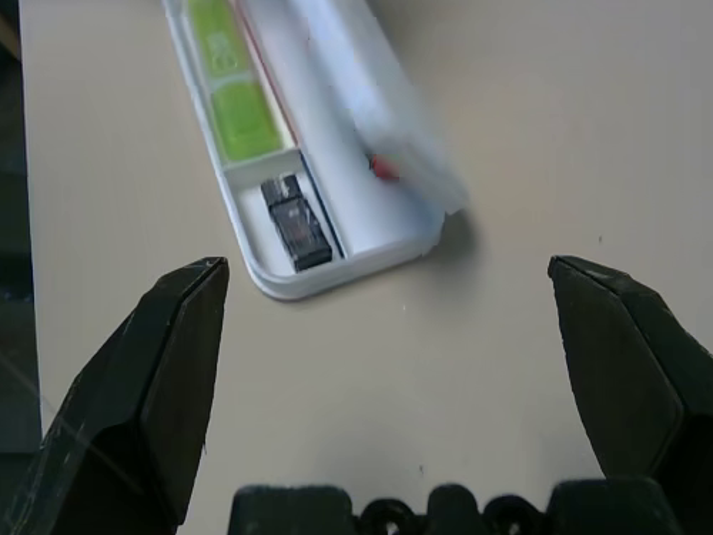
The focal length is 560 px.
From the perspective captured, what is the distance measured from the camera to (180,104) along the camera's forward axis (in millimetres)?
290

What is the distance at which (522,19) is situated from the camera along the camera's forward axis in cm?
31.7

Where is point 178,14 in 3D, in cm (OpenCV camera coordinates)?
(-10.1, -14.3, 31.0)

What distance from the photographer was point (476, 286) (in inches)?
9.41

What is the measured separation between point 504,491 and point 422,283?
0.085 m

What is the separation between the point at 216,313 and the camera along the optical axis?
11.9cm

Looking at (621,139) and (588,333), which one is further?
(621,139)

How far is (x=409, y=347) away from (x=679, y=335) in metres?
0.144

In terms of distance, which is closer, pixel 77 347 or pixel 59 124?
pixel 77 347

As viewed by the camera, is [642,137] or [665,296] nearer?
[665,296]

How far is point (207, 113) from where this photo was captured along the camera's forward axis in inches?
10.99

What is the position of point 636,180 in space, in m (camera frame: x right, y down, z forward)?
(0.131, -0.041, 0.263)

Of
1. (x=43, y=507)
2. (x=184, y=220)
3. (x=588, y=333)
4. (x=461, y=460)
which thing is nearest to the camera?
(x=43, y=507)

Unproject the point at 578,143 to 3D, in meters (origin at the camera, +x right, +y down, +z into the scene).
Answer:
(0.108, -0.061, 0.274)

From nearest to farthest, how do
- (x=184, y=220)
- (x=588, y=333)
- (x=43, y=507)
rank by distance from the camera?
(x=43, y=507), (x=588, y=333), (x=184, y=220)

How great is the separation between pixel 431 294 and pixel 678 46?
0.682ft

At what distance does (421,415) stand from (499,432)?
29mm

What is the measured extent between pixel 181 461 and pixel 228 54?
231mm

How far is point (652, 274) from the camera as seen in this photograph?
241 millimetres

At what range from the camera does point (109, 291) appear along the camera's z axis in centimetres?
24.1

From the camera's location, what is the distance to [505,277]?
241mm

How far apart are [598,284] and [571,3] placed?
283mm

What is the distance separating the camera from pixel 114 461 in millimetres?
82
